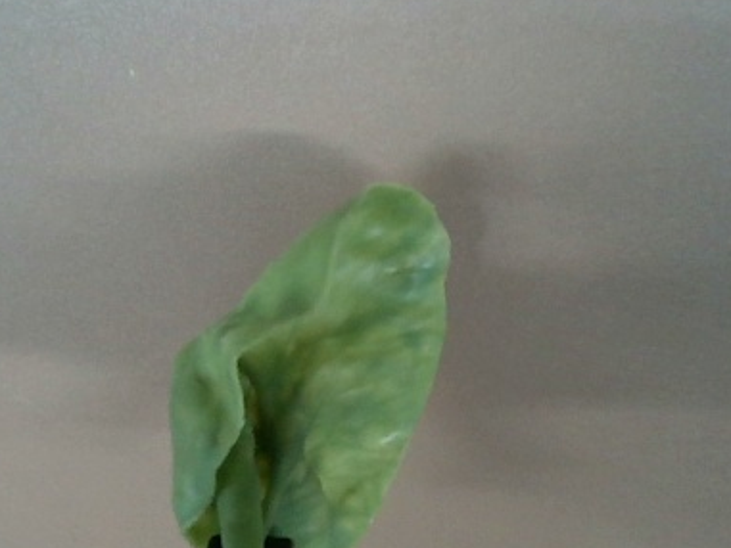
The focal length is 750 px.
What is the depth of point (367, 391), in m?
0.153
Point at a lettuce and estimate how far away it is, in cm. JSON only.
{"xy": [317, 382], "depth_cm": 15.2}
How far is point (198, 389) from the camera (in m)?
0.150
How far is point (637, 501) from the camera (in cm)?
24.0
